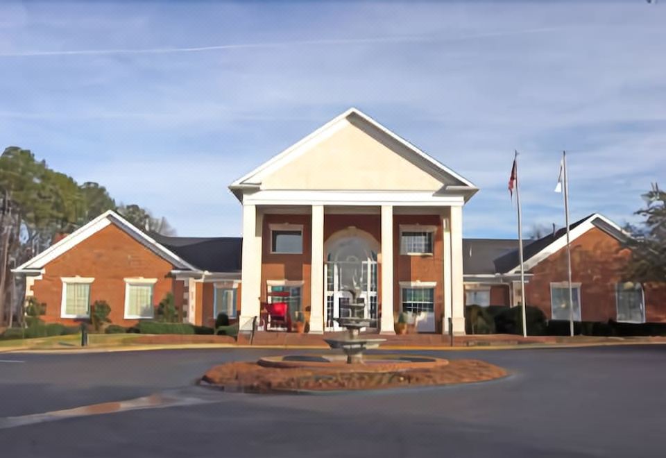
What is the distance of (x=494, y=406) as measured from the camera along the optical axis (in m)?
11.9

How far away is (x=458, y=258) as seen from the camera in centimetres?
3497

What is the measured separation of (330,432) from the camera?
9.62 metres

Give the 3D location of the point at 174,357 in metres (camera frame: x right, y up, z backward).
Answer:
(-5.60, -4.55, -24.09)

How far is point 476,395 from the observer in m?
13.3

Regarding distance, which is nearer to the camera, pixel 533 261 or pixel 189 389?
pixel 189 389

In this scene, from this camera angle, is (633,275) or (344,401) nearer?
(344,401)

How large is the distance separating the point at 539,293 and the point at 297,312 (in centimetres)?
1432

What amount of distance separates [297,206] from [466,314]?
11.1 meters

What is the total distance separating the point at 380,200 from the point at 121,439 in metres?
27.5

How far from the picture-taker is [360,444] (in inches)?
348

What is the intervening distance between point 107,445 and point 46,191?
172ft

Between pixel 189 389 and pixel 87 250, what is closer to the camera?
pixel 189 389

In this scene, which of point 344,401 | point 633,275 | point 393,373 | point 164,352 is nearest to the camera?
point 344,401

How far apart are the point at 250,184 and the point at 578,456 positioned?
28746 mm

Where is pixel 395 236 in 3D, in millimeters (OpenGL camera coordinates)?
(3535, -454, -38812)

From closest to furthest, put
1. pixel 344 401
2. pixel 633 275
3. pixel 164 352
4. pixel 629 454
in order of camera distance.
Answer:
1. pixel 629 454
2. pixel 344 401
3. pixel 164 352
4. pixel 633 275

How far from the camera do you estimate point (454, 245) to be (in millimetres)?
35188

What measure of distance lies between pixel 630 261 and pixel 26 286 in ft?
112

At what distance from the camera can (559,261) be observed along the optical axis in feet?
131

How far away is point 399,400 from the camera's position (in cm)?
1290

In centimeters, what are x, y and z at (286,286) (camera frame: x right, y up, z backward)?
(-260, -322, -3841)

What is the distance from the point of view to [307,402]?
1285 centimetres
